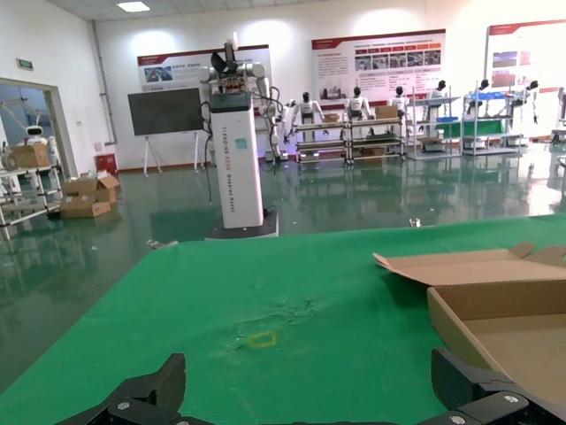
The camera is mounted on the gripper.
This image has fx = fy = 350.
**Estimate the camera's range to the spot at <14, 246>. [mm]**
3565 mm

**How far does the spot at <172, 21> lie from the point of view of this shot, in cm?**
645.8 cm

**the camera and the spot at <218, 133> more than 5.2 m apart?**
no

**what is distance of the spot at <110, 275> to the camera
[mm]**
2816 mm

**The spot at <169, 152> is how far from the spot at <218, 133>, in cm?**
460.3 cm

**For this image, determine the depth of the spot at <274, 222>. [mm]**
3111 mm

